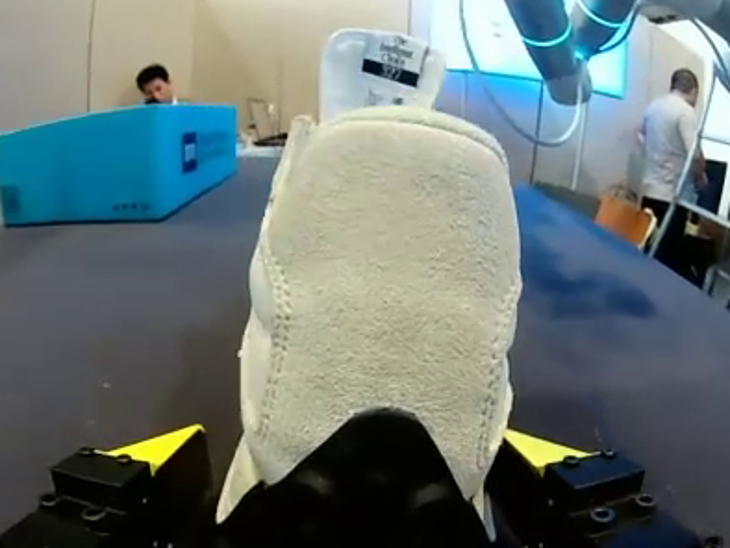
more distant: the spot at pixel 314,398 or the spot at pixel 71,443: the spot at pixel 71,443
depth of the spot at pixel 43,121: 1491 mm
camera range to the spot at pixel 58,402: 141 mm
